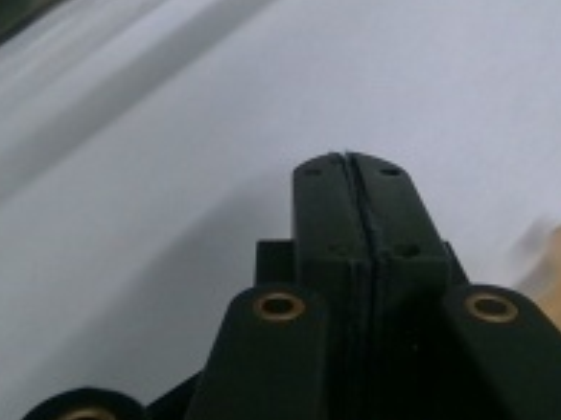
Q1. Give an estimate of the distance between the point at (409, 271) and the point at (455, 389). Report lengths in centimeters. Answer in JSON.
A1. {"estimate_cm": 1.5}

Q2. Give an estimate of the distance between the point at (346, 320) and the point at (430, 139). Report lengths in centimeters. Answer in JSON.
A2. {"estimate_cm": 7.1}

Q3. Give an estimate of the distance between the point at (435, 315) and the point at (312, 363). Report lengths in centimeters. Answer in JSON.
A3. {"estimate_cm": 1.8}

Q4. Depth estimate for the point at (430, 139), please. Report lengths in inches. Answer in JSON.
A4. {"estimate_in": 5.5}

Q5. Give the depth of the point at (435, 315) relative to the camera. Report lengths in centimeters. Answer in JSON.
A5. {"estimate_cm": 7.3}

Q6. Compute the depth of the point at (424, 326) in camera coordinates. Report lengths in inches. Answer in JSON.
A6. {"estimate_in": 3.0}

